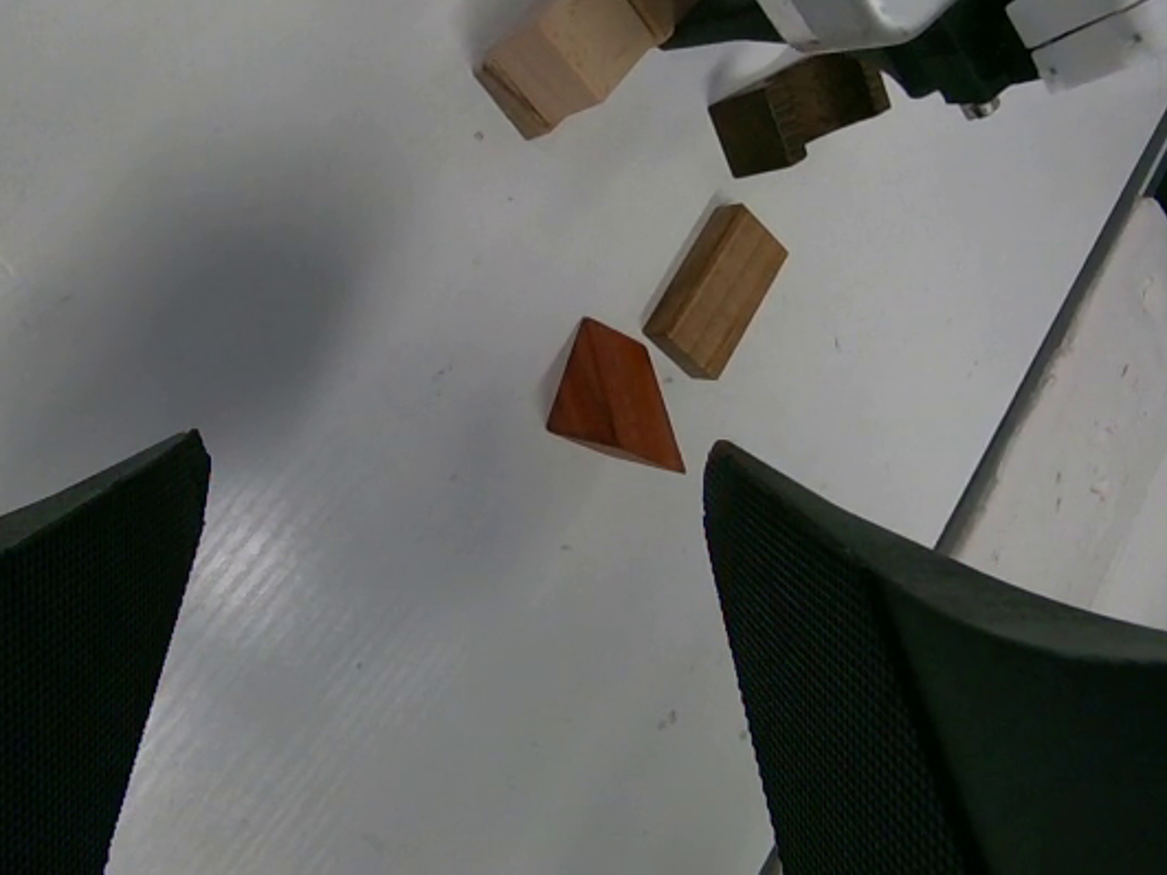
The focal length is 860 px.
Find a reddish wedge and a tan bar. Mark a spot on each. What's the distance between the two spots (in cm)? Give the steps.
Reddish wedge: at (614, 396), depth ≈ 27.3 cm
Tan bar: at (715, 289), depth ≈ 30.7 cm
Difference in the image plane ≈ 5.5 cm
Depth difference = 30.7 − 27.3 = 3.4 cm
Total distance = √(difference in the image plane² + depth difference²) = √(5.5² + 3.4²) = 6.5 cm
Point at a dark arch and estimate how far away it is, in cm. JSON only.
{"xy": [796, 113], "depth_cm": 32.3}
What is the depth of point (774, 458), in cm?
34.0
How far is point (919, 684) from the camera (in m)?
0.074
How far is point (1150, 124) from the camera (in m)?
0.458
